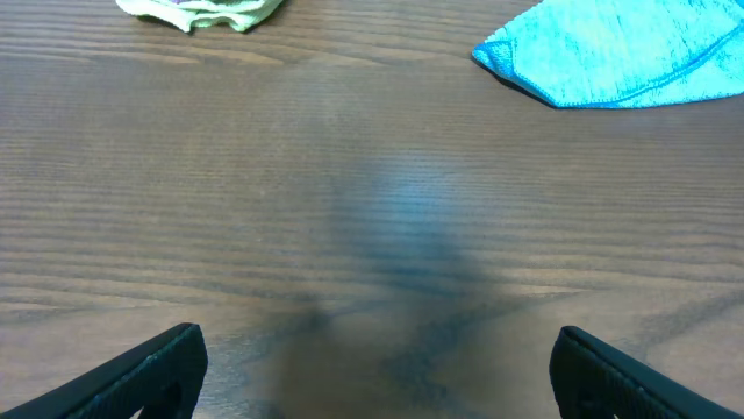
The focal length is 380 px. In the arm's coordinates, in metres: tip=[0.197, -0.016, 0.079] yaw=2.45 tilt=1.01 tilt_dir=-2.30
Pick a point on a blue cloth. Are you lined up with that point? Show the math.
Blue cloth: pixel (593, 52)
Spot straight below the gripper: (360, 387)
Error right in the picture ≈ 0.174 m
Error up in the picture ≈ 0.234 m
Picture right, in the arm's axes = (cos(yaw), sin(yaw)) = (cos(2.45), sin(2.45)) = (-0.770, 0.638)
Picture up, in the arm's axes = (-sin(yaw), cos(yaw)) = (-0.638, -0.770)
Move = error right × picture right + error up × picture up = 0.174 × (-0.770, 0.638) + 0.234 × (-0.638, -0.770) = (-0.283, -0.069) m
Target = tip + move = (0.197, -0.016) + (-0.283, -0.069) = (-0.086, -0.085) m
Distance to move = √((-0.283)² + (-0.069)²) = 0.291 m
Lined up (within 0.02 m)? 0.291 ≥ 0.02, so no
